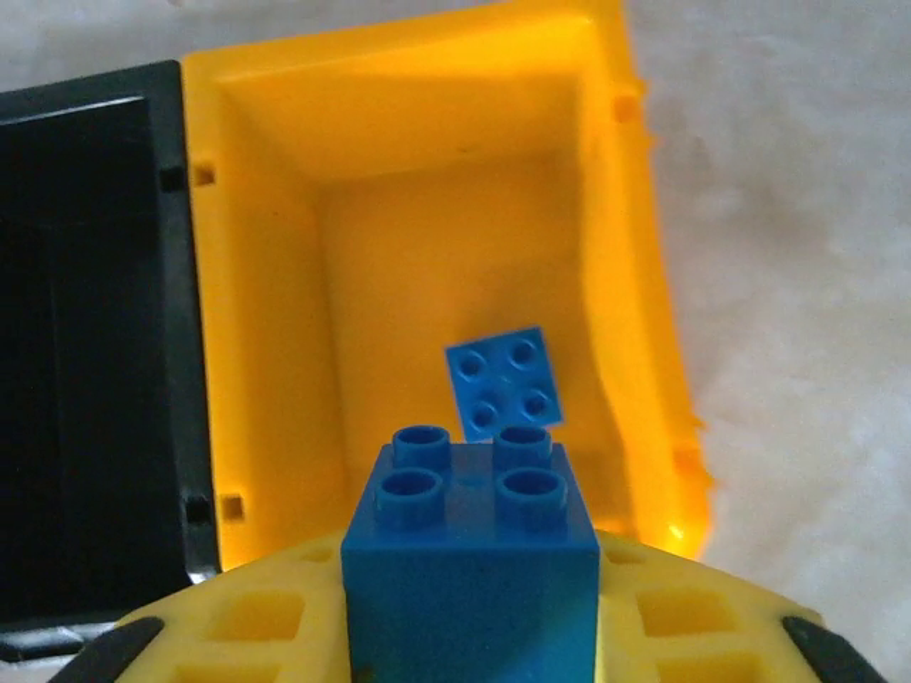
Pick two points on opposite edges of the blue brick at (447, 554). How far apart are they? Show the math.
Actual size ≈ 2.8 cm
Edges: (342, 554), (598, 554)
Size in pixels = 598 − 342 = 256 px
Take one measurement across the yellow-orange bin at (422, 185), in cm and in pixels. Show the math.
Actual size ≈ 11.9 cm
Edges: (202, 309), (661, 272)
Size in pixels = √((661 − 202)² + (309 − 272)²) = 460 px
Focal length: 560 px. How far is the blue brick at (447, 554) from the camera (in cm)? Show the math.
Distance from the camera = focal length × actual size / size in pixels = 560 × 2.8 / 256 = 6.1 cm
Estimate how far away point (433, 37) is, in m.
0.15
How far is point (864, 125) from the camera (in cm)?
20.9
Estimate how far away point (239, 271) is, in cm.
15.4
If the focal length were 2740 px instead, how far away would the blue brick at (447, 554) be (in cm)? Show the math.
Distance from the camera = focal length × actual size / size in pixels = 2740 × 2.8 / 256 = 30.0 cm
